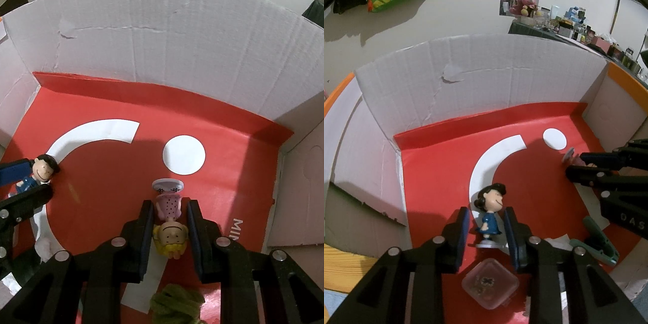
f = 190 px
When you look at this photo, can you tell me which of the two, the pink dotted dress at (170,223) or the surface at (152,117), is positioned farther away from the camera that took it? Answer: surface at (152,117)
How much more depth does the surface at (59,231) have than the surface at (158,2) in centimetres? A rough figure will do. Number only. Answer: 4
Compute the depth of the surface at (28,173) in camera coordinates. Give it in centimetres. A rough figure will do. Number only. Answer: 13
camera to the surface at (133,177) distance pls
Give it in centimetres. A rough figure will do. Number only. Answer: 14
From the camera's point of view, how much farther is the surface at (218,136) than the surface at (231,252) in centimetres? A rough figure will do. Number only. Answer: 8
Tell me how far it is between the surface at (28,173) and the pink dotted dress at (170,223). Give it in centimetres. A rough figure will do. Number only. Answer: 13
